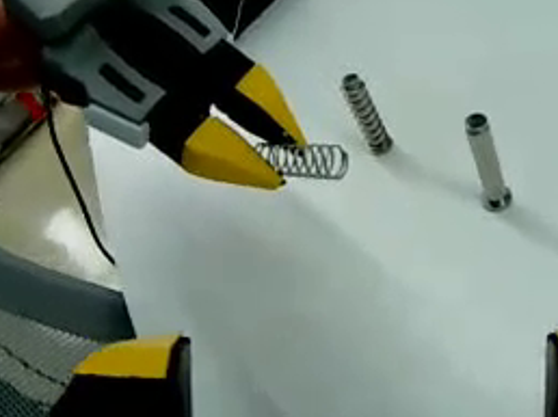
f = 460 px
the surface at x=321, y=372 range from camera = 22 centimetres
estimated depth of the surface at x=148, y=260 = 35 centimetres
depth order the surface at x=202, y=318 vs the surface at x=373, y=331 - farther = the surface at x=202, y=318
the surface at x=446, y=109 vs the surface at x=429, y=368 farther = the surface at x=446, y=109
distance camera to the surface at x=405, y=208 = 26 centimetres
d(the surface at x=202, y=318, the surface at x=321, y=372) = 9 centimetres
